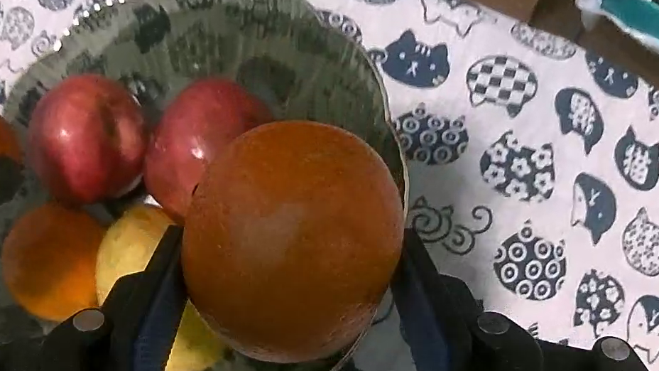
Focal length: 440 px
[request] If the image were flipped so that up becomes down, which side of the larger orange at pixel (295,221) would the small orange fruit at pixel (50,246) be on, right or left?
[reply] Left.
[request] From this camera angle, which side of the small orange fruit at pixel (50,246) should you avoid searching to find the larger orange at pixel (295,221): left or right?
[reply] Left.
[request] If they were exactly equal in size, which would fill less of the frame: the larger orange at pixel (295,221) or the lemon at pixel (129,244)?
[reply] The lemon.
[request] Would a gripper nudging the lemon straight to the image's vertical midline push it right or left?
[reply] Right.
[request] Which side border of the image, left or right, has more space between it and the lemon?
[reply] Right.
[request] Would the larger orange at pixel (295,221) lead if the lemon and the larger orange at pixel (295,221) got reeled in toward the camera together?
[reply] Yes.
